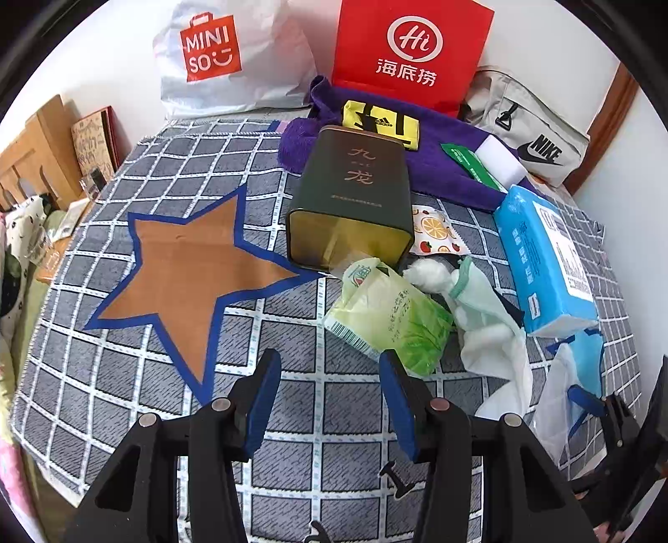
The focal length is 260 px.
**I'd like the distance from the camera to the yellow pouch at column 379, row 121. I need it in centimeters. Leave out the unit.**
29.4

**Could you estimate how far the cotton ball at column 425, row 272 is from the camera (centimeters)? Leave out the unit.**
18.6

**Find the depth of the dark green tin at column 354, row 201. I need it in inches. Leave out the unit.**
5.9

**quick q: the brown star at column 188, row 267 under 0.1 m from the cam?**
no

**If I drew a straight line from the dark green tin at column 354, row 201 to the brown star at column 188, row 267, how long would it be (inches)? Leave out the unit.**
5.3

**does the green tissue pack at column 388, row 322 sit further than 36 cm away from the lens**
no

